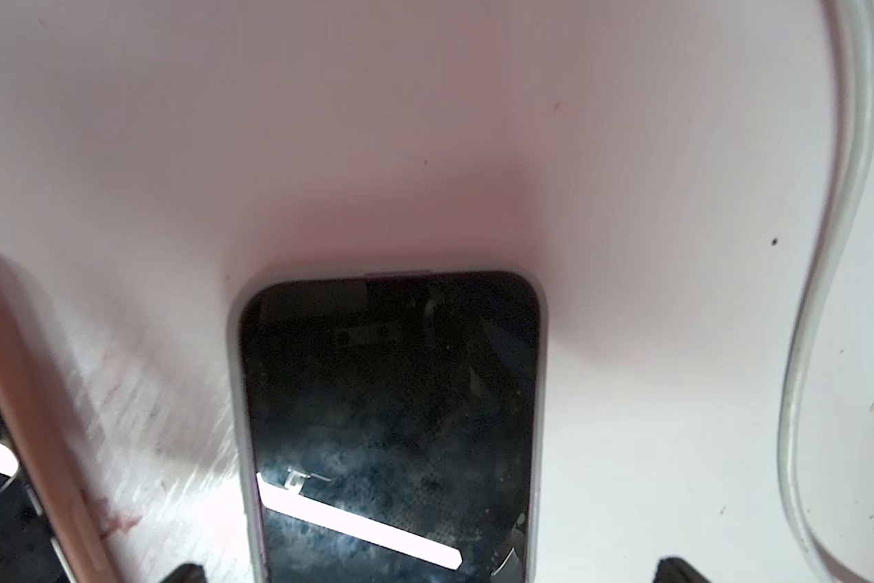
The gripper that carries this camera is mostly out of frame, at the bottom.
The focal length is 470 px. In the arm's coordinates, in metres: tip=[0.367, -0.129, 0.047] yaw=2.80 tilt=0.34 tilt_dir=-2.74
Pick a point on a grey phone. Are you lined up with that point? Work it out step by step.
Grey phone: at (389, 446)
Where the gripper would land: (406, 505)
Error right in the picture ≈ -0.005 m
Error up in the picture ≈ 0.016 m
Picture right, in the arm's axes = (cos(yaw), sin(yaw)) = (cos(2.80), sin(2.80)) = (-0.942, 0.335)
Picture up, in the arm's axes = (-sin(yaw), cos(yaw)) = (-0.335, -0.942)
Move = error right * picture right + error up * picture up = -0.005 * (-0.942, 0.335) + 0.016 * (-0.335, -0.942) = (-0.001, -0.017) m
Target = tip + move = (0.367, -0.129) + (-0.001, -0.017) = (0.366, -0.146) m
Length of the move = sqrt((-0.001)^2 + (-0.017)^2) = 0.017 m
Lined up (within 0.02 m)? 0.017 < 0.02, so yes
